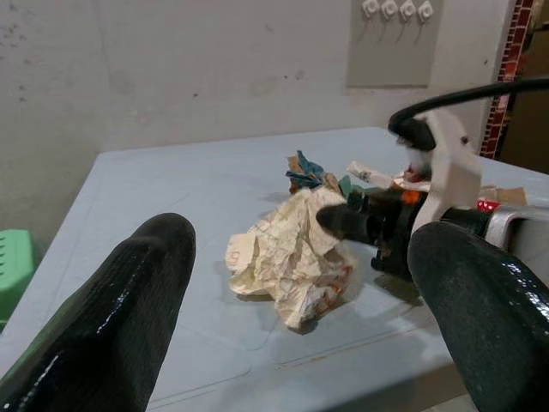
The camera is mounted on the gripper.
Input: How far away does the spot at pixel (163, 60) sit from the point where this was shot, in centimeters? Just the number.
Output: 82.1
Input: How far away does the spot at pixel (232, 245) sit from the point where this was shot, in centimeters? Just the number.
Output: 33.7
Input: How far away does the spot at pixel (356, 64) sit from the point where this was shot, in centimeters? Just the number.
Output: 95.3
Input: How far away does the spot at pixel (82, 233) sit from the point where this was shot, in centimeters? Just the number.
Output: 41.5
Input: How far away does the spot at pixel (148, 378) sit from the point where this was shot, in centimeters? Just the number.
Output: 7.4
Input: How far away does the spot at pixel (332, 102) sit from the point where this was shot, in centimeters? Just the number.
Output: 96.3
